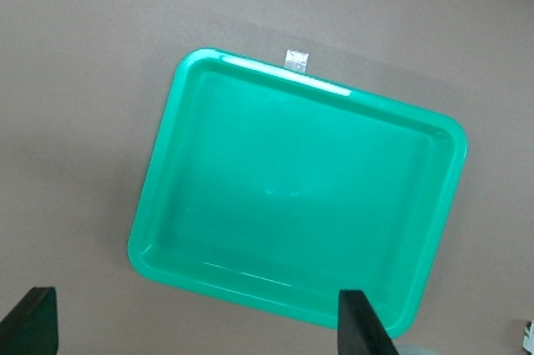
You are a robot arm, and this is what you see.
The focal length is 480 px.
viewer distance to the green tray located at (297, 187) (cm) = 55.2
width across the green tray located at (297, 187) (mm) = 329
